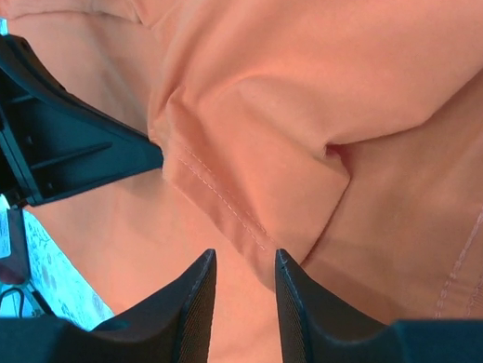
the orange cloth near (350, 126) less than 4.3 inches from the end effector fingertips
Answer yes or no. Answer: yes
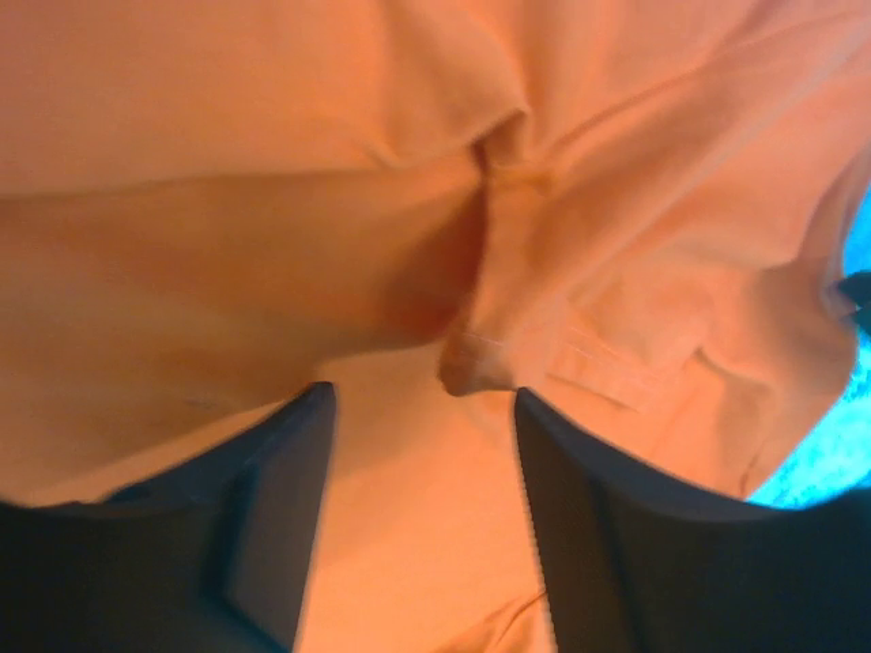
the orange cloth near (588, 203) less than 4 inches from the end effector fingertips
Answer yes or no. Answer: yes
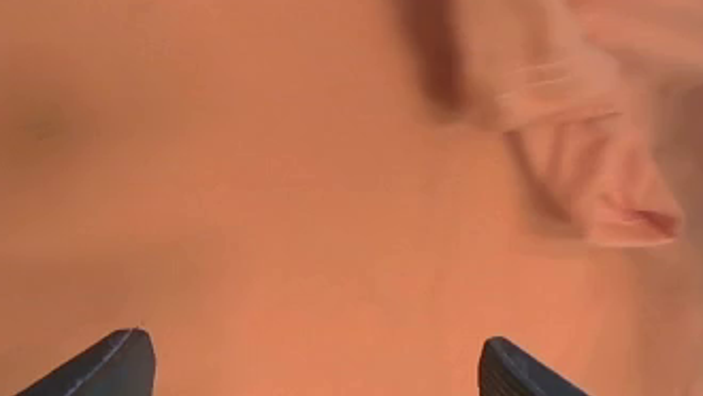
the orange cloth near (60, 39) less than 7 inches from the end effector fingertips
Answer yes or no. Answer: yes
